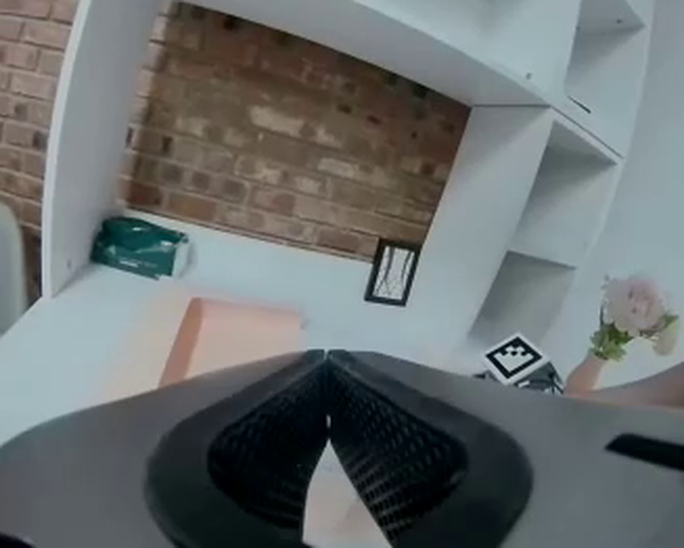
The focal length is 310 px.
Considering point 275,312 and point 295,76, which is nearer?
point 275,312

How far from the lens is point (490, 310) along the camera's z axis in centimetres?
87.1

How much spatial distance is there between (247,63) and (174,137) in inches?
8.81

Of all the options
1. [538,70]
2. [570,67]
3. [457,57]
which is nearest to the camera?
[457,57]

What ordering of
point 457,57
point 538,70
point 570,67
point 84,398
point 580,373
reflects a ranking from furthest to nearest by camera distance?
1. point 570,67
2. point 580,373
3. point 538,70
4. point 457,57
5. point 84,398

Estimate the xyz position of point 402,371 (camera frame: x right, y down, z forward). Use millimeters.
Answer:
(19, 31, 100)

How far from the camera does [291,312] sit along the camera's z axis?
0.52 meters

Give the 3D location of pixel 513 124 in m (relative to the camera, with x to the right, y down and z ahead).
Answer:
(0.334, -0.271, 0.514)

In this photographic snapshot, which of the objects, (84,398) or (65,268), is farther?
(65,268)

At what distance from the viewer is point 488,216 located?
0.58 meters

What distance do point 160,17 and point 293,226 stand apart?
558 mm

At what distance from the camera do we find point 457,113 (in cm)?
71.0

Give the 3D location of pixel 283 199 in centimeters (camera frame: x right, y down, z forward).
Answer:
(-13.6, -16.8, 70.2)

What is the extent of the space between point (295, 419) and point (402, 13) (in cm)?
44.2

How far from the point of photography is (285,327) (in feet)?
1.75

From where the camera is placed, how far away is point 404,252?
75.7cm

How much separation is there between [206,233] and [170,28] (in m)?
0.44

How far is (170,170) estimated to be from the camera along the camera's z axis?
60.4 centimetres

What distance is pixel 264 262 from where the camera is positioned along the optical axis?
0.67 metres

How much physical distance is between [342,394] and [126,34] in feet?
1.83

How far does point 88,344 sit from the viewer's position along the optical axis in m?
0.35

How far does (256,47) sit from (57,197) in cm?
47.7

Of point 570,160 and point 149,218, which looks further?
point 570,160
